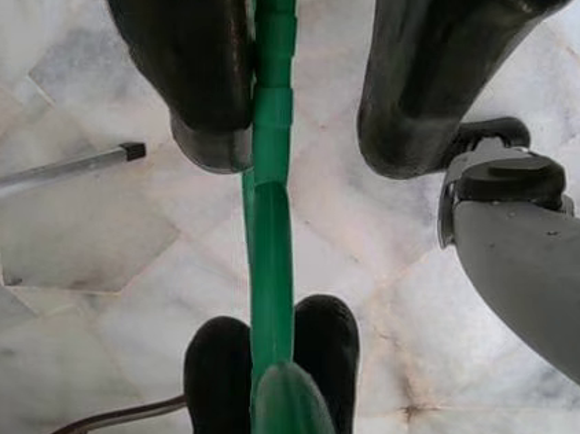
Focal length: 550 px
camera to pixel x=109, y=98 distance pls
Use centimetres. About 76.0 cm.
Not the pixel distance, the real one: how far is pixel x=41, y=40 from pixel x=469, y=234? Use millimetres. approx 644 mm
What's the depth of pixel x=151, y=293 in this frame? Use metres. Close to 0.865 m.
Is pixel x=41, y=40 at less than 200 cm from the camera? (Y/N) Y
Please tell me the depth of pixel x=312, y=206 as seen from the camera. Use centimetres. Its depth is about 80.0 cm.
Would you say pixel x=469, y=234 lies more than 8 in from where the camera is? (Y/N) Y
